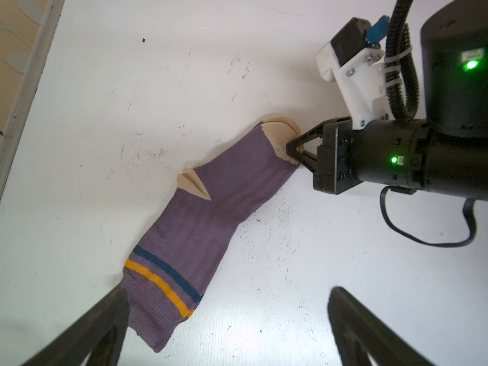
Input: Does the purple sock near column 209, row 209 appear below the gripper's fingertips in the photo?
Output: No.
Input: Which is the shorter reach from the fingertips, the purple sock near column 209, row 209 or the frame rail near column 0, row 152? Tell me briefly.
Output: I'd say the purple sock.
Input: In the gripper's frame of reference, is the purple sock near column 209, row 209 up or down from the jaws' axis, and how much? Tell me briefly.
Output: You'd move 61 mm down.
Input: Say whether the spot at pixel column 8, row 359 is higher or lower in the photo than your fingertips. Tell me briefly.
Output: The spot at pixel column 8, row 359 is lower in the photo.
